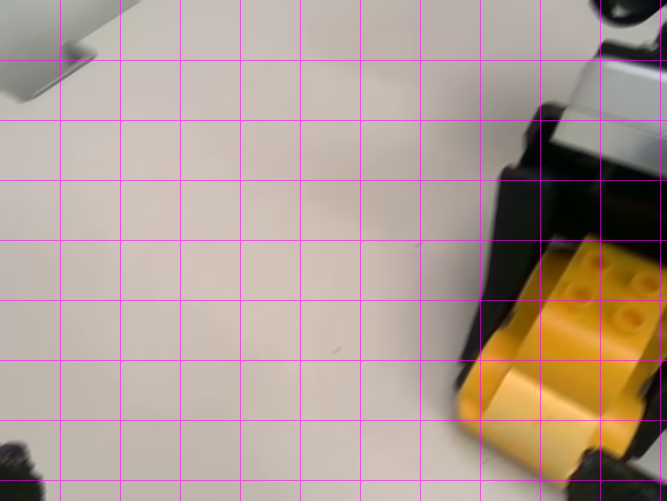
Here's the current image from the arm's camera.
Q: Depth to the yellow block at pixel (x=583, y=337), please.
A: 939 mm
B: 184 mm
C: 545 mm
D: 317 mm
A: B
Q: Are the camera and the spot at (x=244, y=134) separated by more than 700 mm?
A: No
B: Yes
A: A
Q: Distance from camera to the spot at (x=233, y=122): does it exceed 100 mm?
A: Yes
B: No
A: A
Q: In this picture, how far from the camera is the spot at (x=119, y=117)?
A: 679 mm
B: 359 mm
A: B
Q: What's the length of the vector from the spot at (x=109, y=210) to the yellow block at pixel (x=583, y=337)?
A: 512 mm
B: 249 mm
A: B
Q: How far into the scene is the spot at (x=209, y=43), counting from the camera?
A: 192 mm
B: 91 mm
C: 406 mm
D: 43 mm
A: C
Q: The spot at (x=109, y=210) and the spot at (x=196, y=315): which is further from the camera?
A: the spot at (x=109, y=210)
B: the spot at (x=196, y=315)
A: A
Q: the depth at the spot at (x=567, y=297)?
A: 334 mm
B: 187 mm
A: B
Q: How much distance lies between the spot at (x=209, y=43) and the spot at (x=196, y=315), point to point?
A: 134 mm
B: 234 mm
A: B
